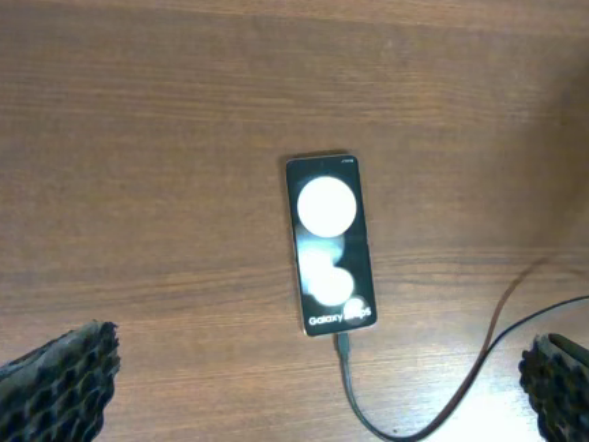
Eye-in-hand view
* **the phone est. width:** 0.069 m
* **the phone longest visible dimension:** 0.164 m
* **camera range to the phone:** 0.419 m
